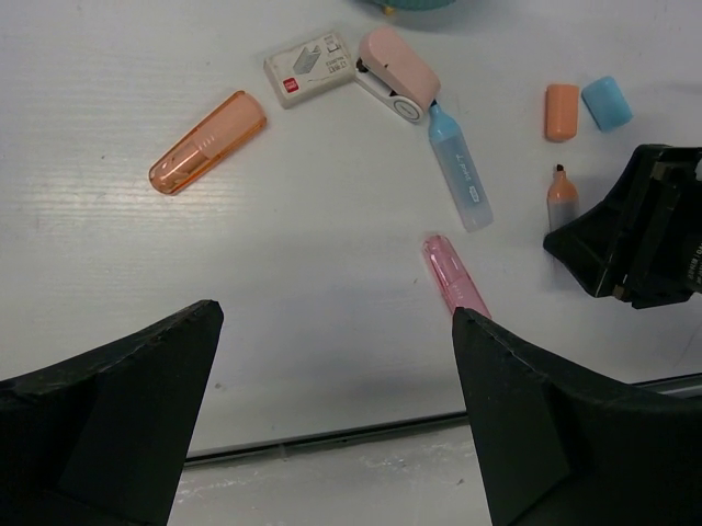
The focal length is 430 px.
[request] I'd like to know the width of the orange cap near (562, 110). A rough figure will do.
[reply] 1 inch
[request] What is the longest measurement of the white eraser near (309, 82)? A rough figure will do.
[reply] 2 inches
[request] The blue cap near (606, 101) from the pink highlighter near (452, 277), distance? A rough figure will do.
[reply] 8 inches
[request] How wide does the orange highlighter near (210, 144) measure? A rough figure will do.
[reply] 1 inch
